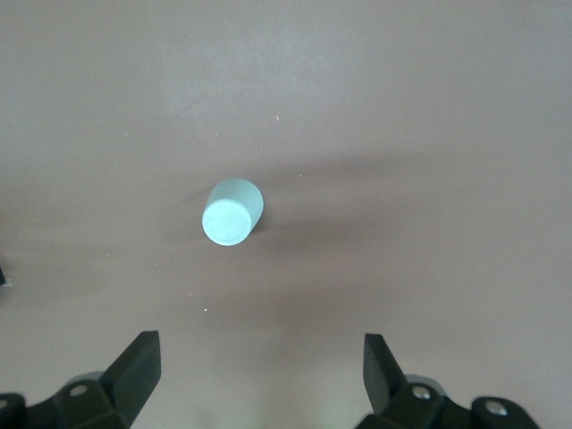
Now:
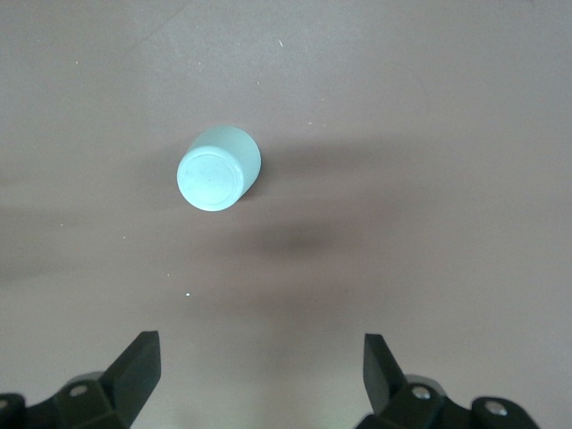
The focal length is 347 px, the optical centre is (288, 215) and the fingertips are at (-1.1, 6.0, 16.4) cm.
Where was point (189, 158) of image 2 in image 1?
[210, 208]
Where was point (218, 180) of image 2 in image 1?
[232, 223]
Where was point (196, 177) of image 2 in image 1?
[216, 221]
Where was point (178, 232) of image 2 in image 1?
[199, 260]
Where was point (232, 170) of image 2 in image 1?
[243, 216]
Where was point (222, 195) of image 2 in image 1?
[236, 233]
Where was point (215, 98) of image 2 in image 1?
[228, 158]
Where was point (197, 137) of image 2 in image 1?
[215, 186]
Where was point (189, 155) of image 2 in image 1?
[210, 206]
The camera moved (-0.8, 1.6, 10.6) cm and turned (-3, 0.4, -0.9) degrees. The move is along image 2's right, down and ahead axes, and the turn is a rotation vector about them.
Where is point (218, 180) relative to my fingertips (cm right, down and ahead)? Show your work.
Match in image 1: (232, 223)
Lens distortion: small
With the camera's turn undone = (232, 223) rotated by (3, -0.4, 0.9) degrees = (230, 204)
Disparity in y = 204 - 180 = 24 px
Pixels from centre = 204 - 215 = -11 px
Depth = (focal length × move down - pixels from centre × move ahead) / disparity = (347 × 1.6 - (-11) × 10.6) / 24 = (555.2 - (-116.6)) / 24 = 671.8 / 24 = 28.0 cm
Right of the camera = (x - centre x) × depth / focal length = (218 - 288) × 28.0 / 347 = -5.6 cm
Down from the camera = (y - centre y) × depth / focal length = (180 - 215) × 28.0 / 347 = -2.8 cm
Offset = (right, down, depth) - fingertips = (-5.6, -2.8, 28.0) - (-1.1, 6.0, 16.4) = (-4.5, -8.8, 11.6) cm
Between the fingers? no
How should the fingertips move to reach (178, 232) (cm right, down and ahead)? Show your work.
Match in image 1: (199, 260)
Lens distortion: small
With the camera's turn undone = (199, 260) rotated by (3, -0.4, 0.9) degrees = (196, 240)
Disparity in x = 196 - 178 = 18 px
Pixels from centre = 196 - 288 = -92 px
Depth = (focal length × move right - pixels from centre × move ahead) / disparity = (347 × (-0.8) - (-92) × 10.6) / 18 = (-277.6 - (-975.2)) / 18 = 697.6 / 18 = 38.8 cm
Right of the camera = (x - centre x) × depth / focal length = (178 - 288) × 38.8 / 347 = -12.3 cm
Down from the camera = (y - centre y) × depth / focal length = (232 - 215) × 38.8 / 347 = 1.9 cm
Offset = (right, down, depth) - fingertips = (-12.3, 1.9, 38.8) - (-1.1, 6.0, 16.4) = (-11.2, -4.1, 22.4) cm
Between the fingers? no
